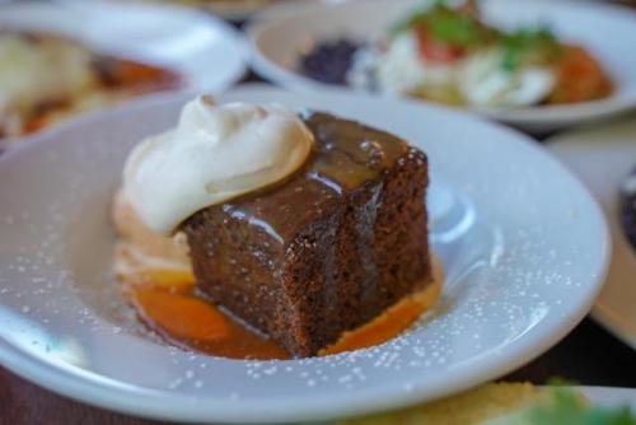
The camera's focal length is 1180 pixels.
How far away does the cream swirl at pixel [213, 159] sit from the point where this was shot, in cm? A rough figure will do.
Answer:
Looks like 39 centimetres.
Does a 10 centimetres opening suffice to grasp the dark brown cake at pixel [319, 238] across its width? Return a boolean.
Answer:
true
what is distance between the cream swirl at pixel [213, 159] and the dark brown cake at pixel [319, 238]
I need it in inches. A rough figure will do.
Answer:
I'd say 2 inches.
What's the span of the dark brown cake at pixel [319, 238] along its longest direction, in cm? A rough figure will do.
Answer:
Estimated 8 centimetres.
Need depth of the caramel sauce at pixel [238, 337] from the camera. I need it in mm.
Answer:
About 406 millimetres from the camera.
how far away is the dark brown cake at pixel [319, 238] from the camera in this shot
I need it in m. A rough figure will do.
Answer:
I'd say 0.38 metres.
